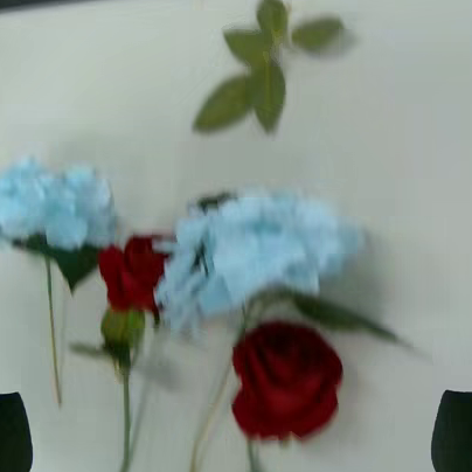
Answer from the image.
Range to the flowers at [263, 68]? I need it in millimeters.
405 millimeters
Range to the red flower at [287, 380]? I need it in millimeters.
330 millimeters
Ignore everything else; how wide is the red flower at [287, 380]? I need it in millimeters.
75 millimeters
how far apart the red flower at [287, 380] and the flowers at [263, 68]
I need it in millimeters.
255 millimeters
